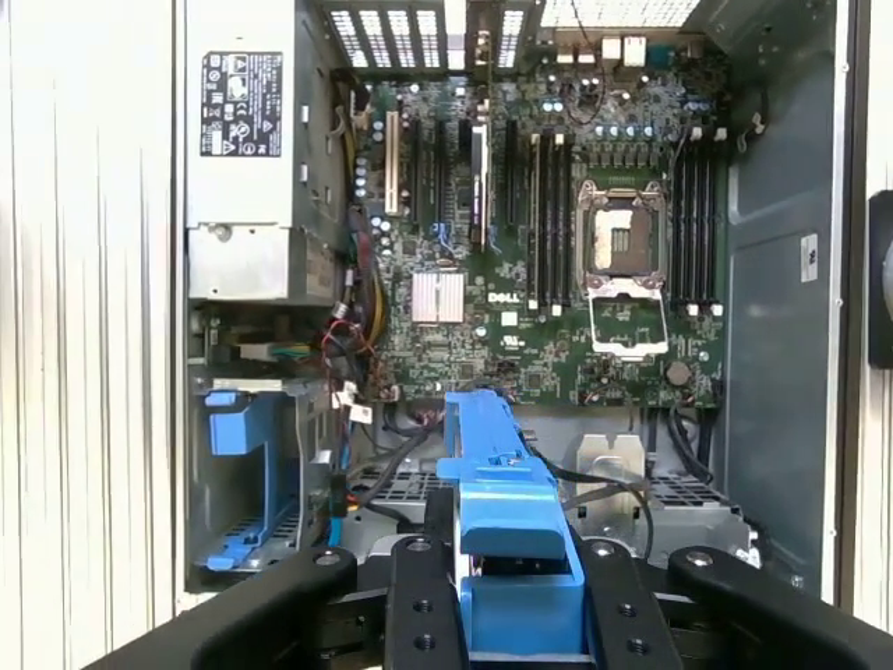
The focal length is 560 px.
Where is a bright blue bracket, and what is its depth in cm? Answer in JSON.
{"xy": [509, 505], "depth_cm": 10.5}
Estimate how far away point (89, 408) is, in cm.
51.9
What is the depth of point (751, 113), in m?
0.44
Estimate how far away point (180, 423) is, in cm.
33.7
